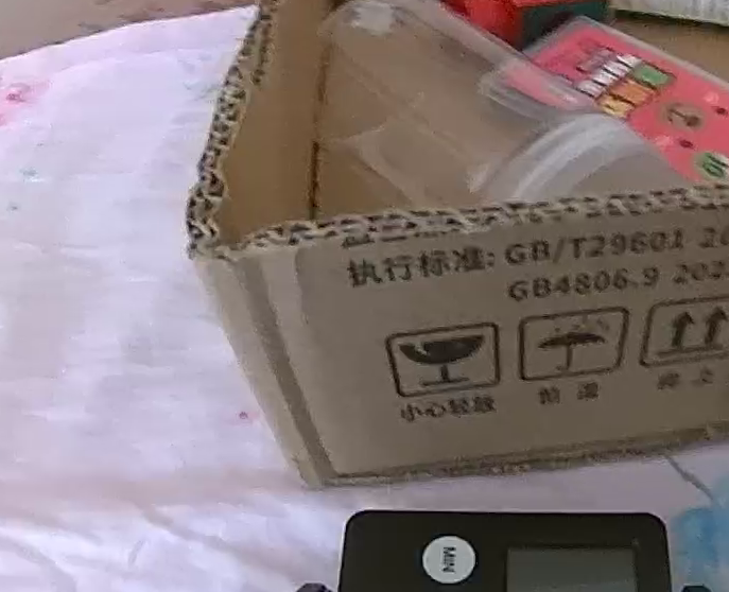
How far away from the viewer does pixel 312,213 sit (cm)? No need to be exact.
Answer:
About 22 cm
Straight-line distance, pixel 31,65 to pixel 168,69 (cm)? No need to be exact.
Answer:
About 9 cm
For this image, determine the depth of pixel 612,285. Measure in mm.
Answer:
About 131 mm
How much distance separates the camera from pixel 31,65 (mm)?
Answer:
About 350 mm
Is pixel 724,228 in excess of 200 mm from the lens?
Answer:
No
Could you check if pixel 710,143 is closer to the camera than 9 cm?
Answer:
No
